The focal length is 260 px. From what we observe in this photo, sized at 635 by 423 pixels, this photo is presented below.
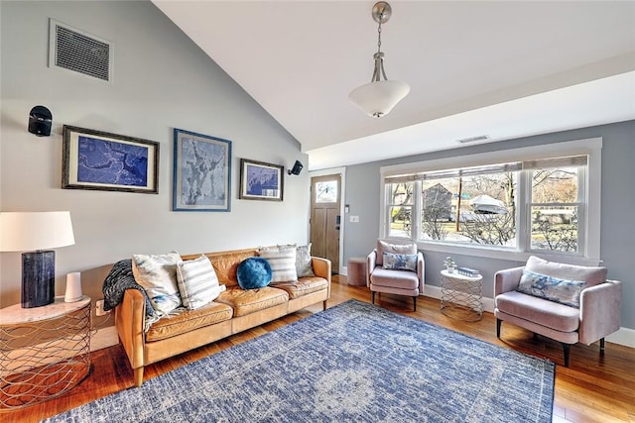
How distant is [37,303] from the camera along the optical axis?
1.83 m

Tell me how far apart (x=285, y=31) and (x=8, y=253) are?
2.88 meters

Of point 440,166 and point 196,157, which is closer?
point 196,157

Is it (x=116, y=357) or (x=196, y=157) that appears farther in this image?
(x=196, y=157)

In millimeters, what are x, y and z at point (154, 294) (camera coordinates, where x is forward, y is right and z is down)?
(2109, -1314, 671)

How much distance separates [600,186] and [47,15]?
5323 millimetres

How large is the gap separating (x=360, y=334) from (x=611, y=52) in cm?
299

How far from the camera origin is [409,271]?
3646 mm

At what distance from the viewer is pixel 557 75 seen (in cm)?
204

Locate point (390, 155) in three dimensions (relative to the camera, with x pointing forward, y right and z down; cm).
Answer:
(425, 118, -92)

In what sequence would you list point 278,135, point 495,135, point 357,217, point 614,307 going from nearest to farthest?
point 614,307
point 495,135
point 278,135
point 357,217

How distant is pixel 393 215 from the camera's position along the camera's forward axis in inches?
179

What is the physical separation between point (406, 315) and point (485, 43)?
2.84 meters

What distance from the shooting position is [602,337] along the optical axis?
2291 millimetres

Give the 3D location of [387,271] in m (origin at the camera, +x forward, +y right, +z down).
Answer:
(3.61, 0.96, 0.83)

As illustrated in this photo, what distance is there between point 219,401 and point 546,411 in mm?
2091

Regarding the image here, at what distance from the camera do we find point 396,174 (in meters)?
4.37

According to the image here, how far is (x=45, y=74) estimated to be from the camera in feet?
6.89

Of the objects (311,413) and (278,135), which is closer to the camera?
(311,413)

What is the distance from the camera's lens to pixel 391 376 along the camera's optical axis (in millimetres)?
1998

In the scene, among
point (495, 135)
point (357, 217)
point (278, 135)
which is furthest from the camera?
point (357, 217)

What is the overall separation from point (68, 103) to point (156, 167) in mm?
795

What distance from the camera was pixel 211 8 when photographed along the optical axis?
2.39 m
